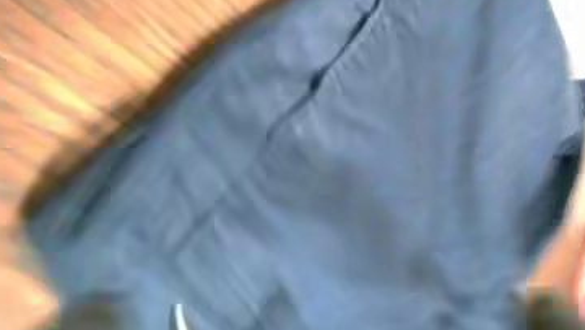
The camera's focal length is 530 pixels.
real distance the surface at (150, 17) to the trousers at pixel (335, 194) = 14cm
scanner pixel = can't see any scanner
